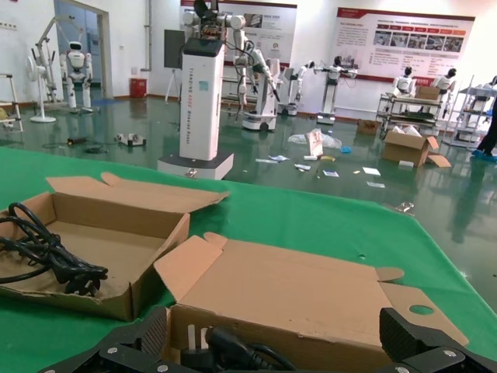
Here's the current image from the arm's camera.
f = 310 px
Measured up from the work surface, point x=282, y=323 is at 2.0in.
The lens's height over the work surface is 10.6in.
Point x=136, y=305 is 0.7in above the work surface.
